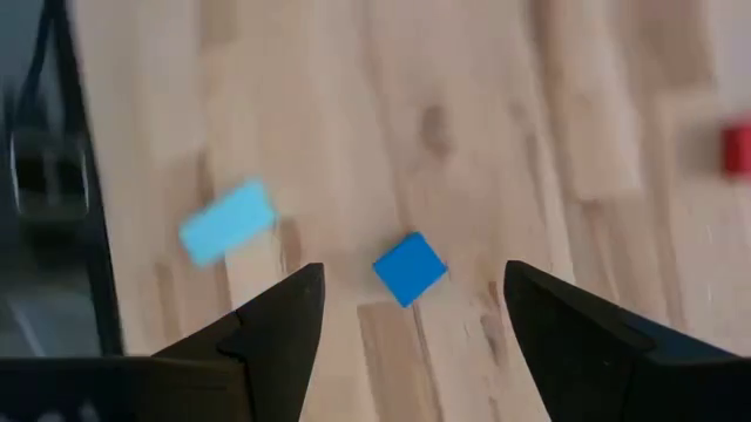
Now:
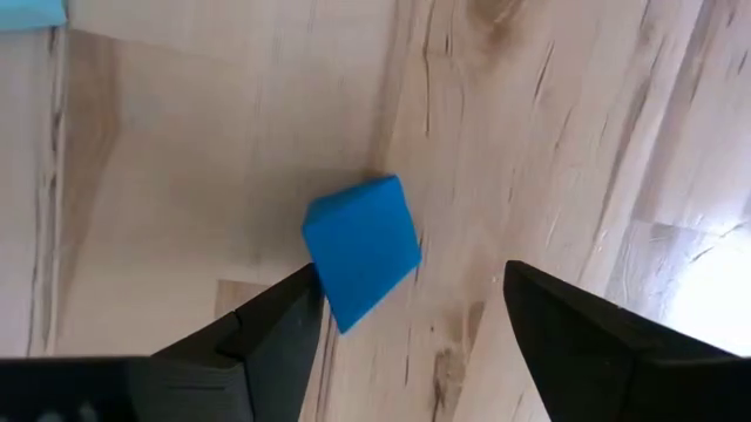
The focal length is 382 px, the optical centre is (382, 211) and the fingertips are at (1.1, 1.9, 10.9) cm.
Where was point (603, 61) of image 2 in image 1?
[500, 136]
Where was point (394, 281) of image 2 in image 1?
[432, 281]
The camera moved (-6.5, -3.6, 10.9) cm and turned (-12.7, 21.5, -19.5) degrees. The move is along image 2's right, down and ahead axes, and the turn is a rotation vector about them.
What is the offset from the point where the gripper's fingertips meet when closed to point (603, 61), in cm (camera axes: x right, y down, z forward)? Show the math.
In image 1: (500, 136)
Lens distortion: small
Without the rotation = (500, 136) rotated by (12.7, -21.5, 19.5) degrees = (390, 71)
Disparity in x = 390 - 603 = -213 px
Pixels from centre = 390 - 382 = 8 px
Depth = (focal length × move right - pixels from centre × move ahead) / disparity = (382 × (-6.5) - 8 × 10.9) / (-213) = (-2483 - 87.2) / (-213) = -2570.2 / (-213) = 12.1 cm
Right of the camera = (x - centre x) × depth / focal length = (603 - 382) × 12.1 / 382 = 7.0 cm
Down from the camera = (y - centre y) × depth / focal length = (61 - 211) × 12.1 / 382 = -4.8 cm
Offset = (right, down, depth) - fingertips = (7.0, -4.8, 12.1) - (1.1, 1.9, 10.9) = (5.9, -6.7, 1.2) cm
Between the fingers? no
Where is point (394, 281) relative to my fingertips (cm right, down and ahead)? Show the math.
In image 1: (432, 281)
Lens distortion: small
Without the rotation = (432, 281) rotated by (12.7, -21.5, 19.5) degrees = (277, 185)
Disparity in x = 277 - 394 = -117 px
Pixels from centre = 277 - 382 = -105 px
Depth = (focal length × move right - pixels from centre × move ahead) / disparity = (382 × (-6.5) - (-105) × 10.9) / (-117) = (-2483 - (-1144.5)) / (-117) = -1338.5 / (-117) = 11.4 cm
Right of the camera = (x - centre x) × depth / focal length = (394 - 382) × 11.4 / 382 = 0.4 cm
Down from the camera = (y - centre y) × depth / focal length = (281 - 211) × 11.4 / 382 = 2.1 cm
Offset = (right, down, depth) - fingertips = (0.4, 2.1, 11.4) - (1.1, 1.9, 10.9) = (-0.7, 0.2, 0.5) cm
Between the fingers? yes
